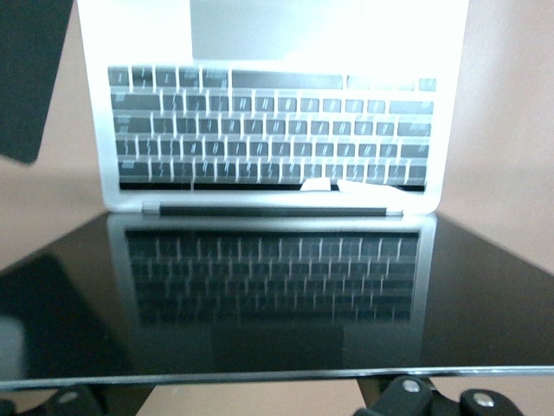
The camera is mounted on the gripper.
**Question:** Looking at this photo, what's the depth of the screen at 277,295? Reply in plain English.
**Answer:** Depth: 6.8 inches.

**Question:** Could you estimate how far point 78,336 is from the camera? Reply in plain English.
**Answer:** 5.4 inches from the camera.

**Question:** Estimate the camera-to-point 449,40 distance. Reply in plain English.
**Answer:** Maybe 10.6 inches.

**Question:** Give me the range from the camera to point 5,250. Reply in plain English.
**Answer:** Roughly 12.1 inches.

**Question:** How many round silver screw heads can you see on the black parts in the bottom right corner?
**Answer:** Two

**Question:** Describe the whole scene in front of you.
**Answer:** An open silver laptop with dark keys lies on a pale, pinkish-beige surface, seen with its keyboard upside down. Its glossy black screen is nearest and reflects the keyboard. A dark flat item is in the top left corner, and black gripper parts show along the bottom edge.

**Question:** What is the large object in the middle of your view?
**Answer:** An open laptop

